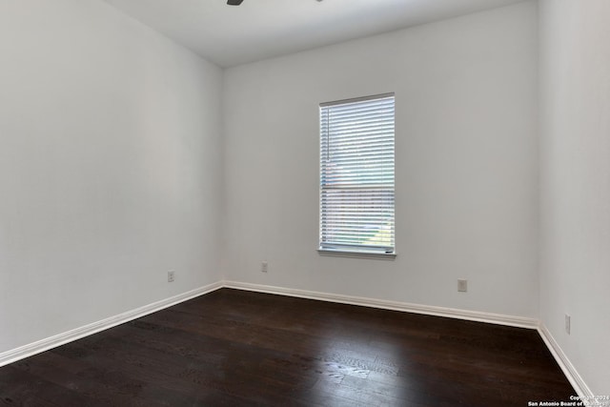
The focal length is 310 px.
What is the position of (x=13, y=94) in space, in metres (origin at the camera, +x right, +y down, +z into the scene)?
(-2.09, -0.78, 2.24)

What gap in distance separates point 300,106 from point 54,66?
7.60 feet

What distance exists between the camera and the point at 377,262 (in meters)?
3.38

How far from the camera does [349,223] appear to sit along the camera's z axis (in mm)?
3564

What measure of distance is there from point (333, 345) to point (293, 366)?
0.44 meters

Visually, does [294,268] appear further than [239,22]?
Yes

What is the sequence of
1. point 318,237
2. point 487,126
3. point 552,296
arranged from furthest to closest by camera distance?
point 318,237
point 487,126
point 552,296

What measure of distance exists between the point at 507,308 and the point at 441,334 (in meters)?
0.74

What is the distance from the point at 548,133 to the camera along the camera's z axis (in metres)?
2.49

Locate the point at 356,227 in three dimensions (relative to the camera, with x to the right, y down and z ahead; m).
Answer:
(0.58, 0.27, 3.52)

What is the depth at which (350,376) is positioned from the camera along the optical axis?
203cm

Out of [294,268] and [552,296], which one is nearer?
[552,296]

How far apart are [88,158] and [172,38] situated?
170 cm

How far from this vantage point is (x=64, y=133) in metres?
2.54

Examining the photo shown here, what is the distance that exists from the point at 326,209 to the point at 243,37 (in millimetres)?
2128

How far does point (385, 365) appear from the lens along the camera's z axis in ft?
7.07

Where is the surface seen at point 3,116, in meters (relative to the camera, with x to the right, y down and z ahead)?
(-2.11, -0.61, 2.19)

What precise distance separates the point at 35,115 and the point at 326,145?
2.63 meters

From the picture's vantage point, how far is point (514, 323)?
284cm

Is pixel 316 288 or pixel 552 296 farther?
pixel 316 288

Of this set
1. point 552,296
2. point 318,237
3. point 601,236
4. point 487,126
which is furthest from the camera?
point 318,237

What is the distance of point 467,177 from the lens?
3.01 metres

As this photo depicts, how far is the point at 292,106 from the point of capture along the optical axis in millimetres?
3807
